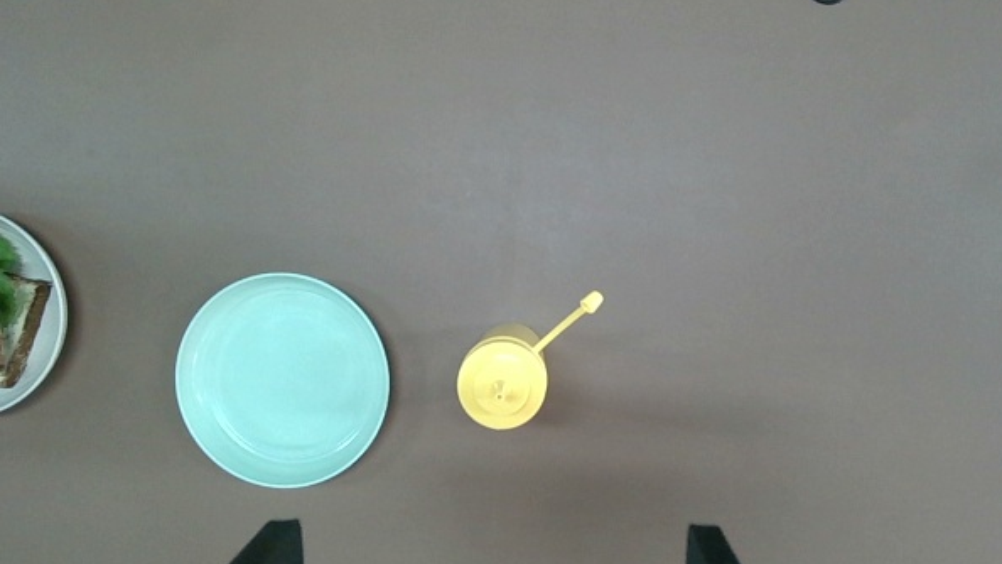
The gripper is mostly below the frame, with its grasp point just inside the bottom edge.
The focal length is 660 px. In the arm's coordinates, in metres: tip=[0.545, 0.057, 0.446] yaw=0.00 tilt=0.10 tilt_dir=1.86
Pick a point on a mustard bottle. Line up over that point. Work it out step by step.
Mustard bottle: at (501, 380)
Going straight down, the gripper lands at: (537, 383)
Offset right in the image ≈ -0.023 m
Offset up in the image ≈ 0.003 m
Image right, in the arm's axes = (cos(yaw), sin(yaw)) = (cos(0.00), sin(0.00)) = (1.000, 0.000)
Image up, in the arm's axes = (-sin(yaw), cos(yaw)) = (0.000, 1.000)
Move = offset right × image right + offset up × image up = -0.023 × (1.000, 0.000) + 0.003 × (0.000, 1.000) = (-0.023, 0.003) m
New position = tip + move = (0.545, 0.057) + (-0.023, 0.003) = (0.522, 0.060) m
Length of the move = √((-0.023)² + 0.003²) = 0.023 m
Lined up to begin with (within 0.02 m)? 0.023 ≥ 0.02, so no
